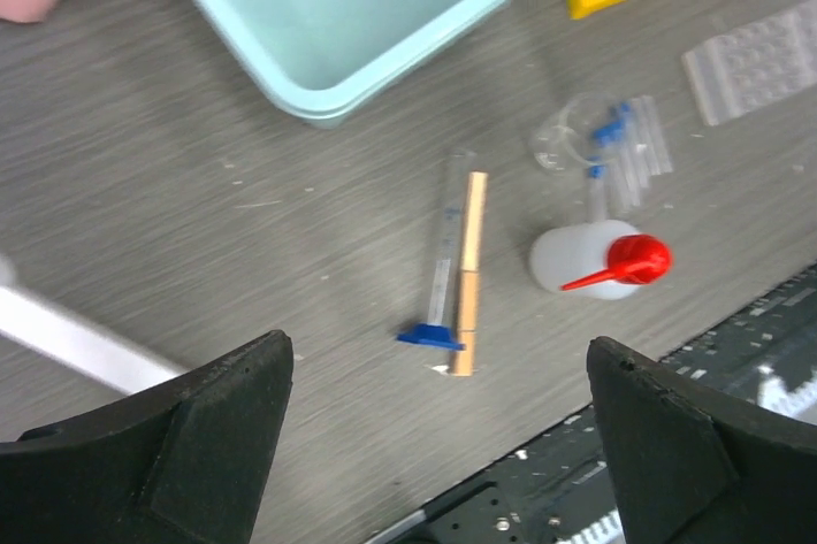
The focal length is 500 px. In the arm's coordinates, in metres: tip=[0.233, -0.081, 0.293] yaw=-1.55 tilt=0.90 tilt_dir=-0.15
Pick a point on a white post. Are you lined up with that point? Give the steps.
White post: pixel (62, 338)
Spot straight below the gripper: (375, 303)
Gap right in the image: about -0.227 m
Gap up in the image: about -0.023 m
Image right, in the arm's axes = (cos(yaw), sin(yaw)) = (cos(-1.55), sin(-1.55)) = (0.021, -1.000)
Image up, in the arm's axes = (-sin(yaw), cos(yaw)) = (1.000, 0.021)
Move = gap right * image right + gap up * image up = -0.227 * (0.021, -1.000) + (-0.023) * (1.000, 0.021) = (-0.028, 0.227) m
New position = tip + move = (0.233, -0.081) + (-0.028, 0.227) = (0.205, 0.146) m
Distance to move = sqrt((-0.028)^2 + 0.227^2) = 0.229 m
Lined up (within 0.02 m)? 0.229 >= 0.02, so no
